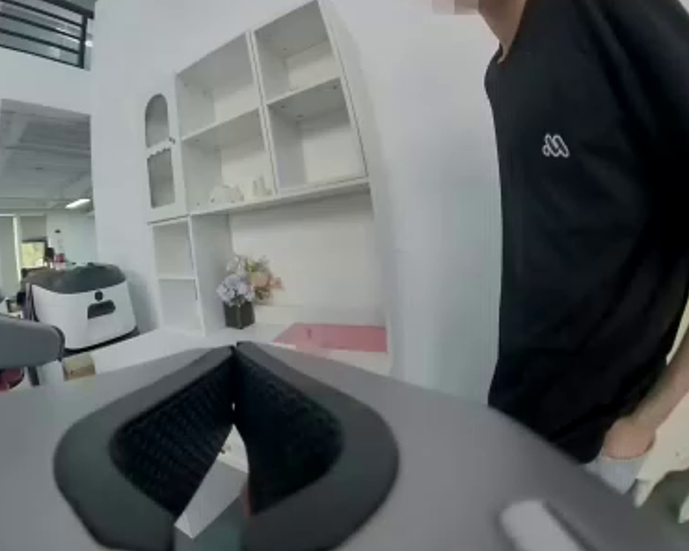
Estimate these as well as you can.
Q: Give me the direct distance from the surface at (121, 235) to the surface at (388, 15). (Unit: cm) Round it. Reply in plain English.
A: They're about 204 cm apart.
Q: What's the range from the camera to the surface at (88, 26)? (Unit: cm) Round it. Reply in plain English.
A: The surface at (88, 26) sits about 127 cm away.
Q: From where this photo was taken, how far away is the surface at (121, 235)? (Unit: cm) Round it. Reply in plain English.
A: 152 cm, roughly.
Q: Farther one, the surface at (237, 64) or the surface at (60, 142)? Reply in plain English.
A: The farther one is the surface at (60, 142).
Q: distance from camera to the surface at (172, 159)? (Unit: cm) Round it. Reply in plain English.
A: The depth is 95 cm.
Q: How far away does the surface at (388, 15) sit from the point where this was shot? (Unit: cm) Round it. Reply in plain English.
A: The surface at (388, 15) sits about 85 cm away.
Q: What depth would a depth sensor at the camera report for the surface at (94, 360)? (Unit: cm) Round it. Reply in plain English.
A: Its depth is about 84 cm.
